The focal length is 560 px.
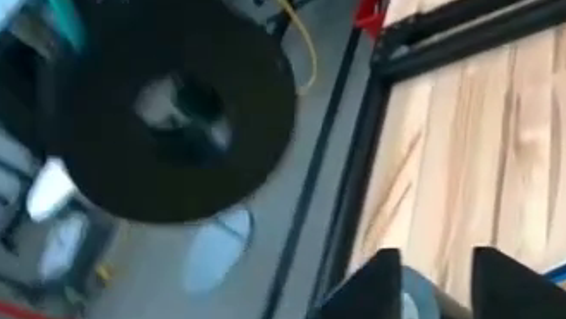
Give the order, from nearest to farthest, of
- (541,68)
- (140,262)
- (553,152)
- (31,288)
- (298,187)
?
(553,152) → (541,68) → (298,187) → (140,262) → (31,288)

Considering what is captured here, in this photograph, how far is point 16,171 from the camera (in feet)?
12.588

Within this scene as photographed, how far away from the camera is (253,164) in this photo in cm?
17.0

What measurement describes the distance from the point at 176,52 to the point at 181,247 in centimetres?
250.9

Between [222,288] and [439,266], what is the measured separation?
1.813 metres

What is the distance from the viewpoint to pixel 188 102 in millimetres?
160

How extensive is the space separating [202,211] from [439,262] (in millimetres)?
297

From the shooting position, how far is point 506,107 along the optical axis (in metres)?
0.460

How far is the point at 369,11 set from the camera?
222.1cm

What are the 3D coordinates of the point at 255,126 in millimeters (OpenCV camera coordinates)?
(-7, -9, 166)

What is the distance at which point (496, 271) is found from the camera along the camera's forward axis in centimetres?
8.8

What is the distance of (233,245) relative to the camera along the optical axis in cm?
228.3

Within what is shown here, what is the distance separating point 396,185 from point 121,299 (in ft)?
8.088

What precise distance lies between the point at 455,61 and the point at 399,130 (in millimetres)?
90

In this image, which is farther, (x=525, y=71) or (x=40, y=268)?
(x=40, y=268)

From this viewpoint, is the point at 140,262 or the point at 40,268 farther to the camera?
the point at 40,268

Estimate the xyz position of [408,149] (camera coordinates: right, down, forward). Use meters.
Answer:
(0.121, -0.010, 0.526)

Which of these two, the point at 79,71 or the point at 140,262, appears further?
the point at 140,262

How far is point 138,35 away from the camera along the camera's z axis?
0.496 ft

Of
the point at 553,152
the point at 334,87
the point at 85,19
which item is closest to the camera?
the point at 85,19

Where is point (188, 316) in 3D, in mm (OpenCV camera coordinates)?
(-356, 607, 2223)

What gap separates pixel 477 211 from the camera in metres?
0.422

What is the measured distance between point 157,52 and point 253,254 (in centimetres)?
202.2
